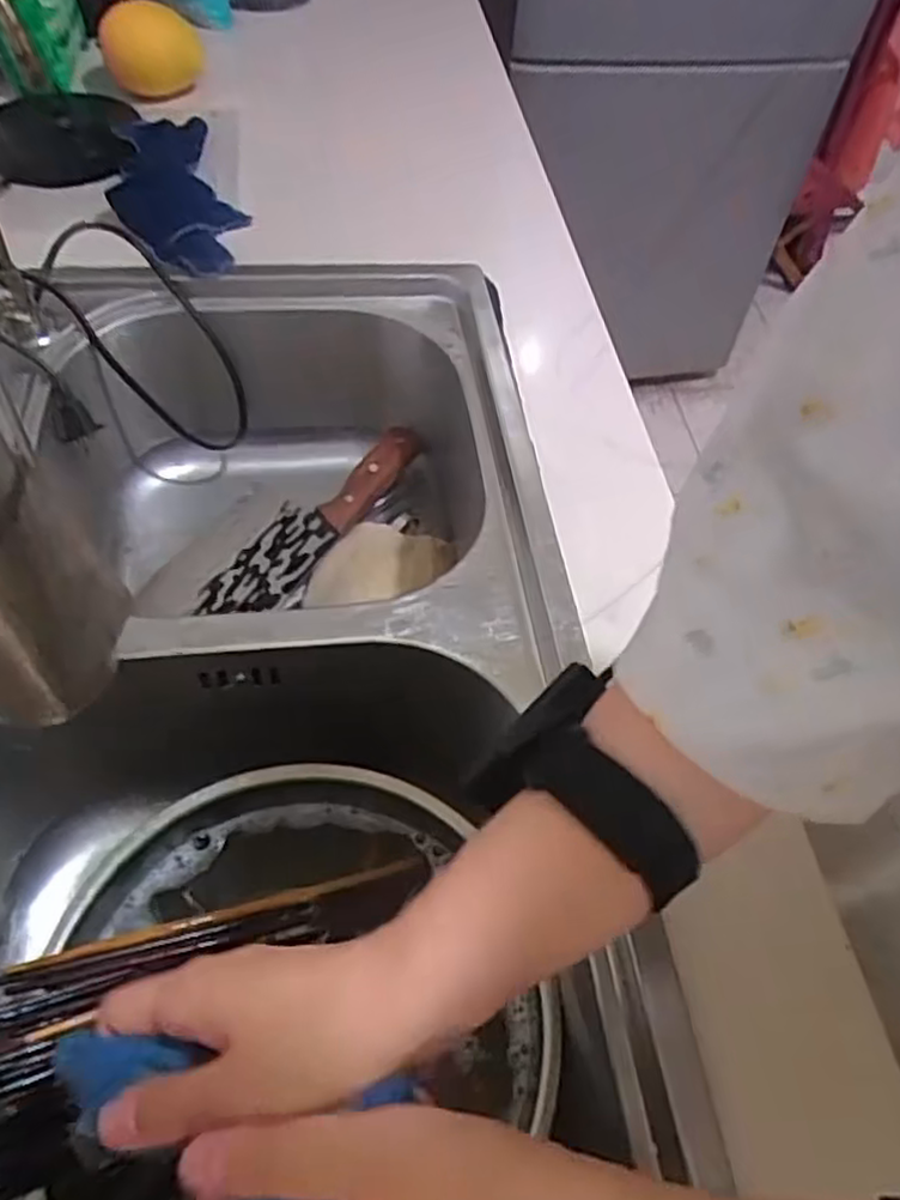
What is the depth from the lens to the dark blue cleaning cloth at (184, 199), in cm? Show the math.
Opposite edges: (190, 118), (190, 275)
Real size across the view ~ 12.8 cm
Size in the image = 275 - 118 = 157 px
Focal length ~ 820 px
Distance = focal length * real size / size in the image = 820 * 12.8 / 157 = 66.9 cm
